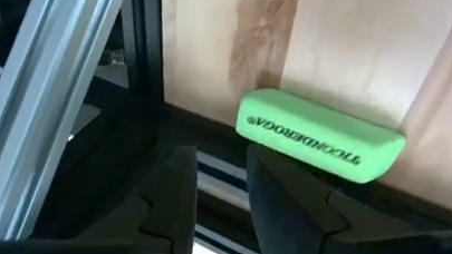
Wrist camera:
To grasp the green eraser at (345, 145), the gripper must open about 2.2cm.
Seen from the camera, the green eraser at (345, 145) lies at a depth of 12.9cm.
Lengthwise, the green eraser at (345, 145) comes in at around 5.8cm.
